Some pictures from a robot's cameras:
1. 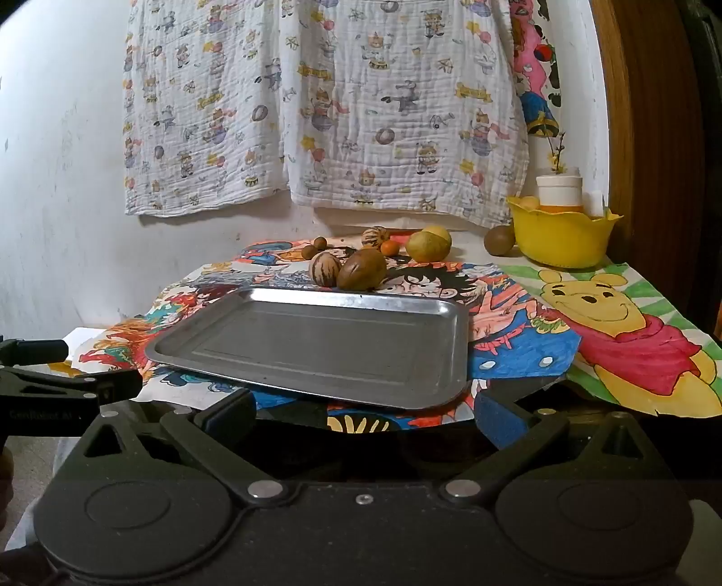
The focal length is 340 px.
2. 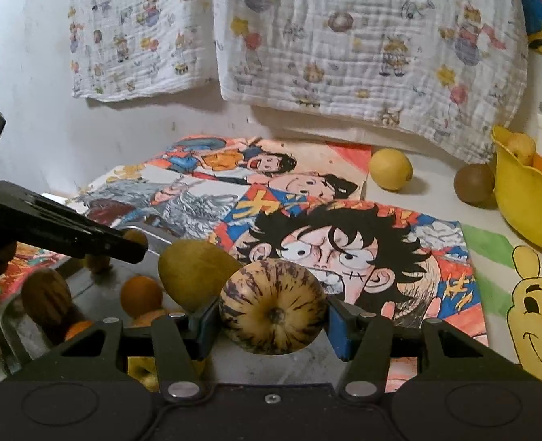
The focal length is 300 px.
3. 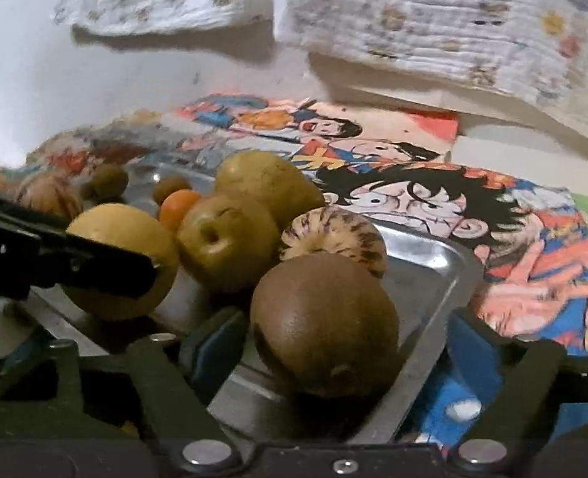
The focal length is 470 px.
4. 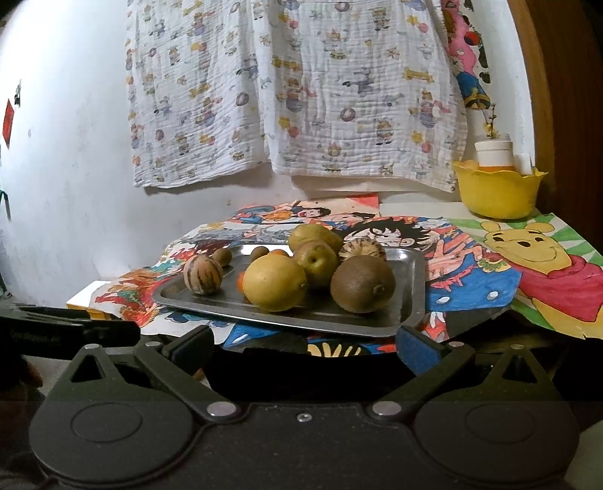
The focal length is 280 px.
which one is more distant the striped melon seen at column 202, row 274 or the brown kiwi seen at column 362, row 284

the striped melon

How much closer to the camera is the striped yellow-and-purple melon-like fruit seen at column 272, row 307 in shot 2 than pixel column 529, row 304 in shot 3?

9.6 cm

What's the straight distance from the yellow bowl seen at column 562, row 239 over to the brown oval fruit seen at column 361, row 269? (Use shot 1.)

about 31.5 cm

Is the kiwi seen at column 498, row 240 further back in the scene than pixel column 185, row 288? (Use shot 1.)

yes

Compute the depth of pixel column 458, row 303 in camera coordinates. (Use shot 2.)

about 19.4 cm

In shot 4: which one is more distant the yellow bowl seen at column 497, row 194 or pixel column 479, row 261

the yellow bowl seen at column 497, row 194

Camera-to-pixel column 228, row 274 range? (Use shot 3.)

about 21.7 cm

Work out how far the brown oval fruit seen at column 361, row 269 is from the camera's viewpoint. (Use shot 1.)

about 44.1 cm

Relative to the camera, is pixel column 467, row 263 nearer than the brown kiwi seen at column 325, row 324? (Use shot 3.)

no

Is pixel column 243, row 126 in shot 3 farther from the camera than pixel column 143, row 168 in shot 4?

no

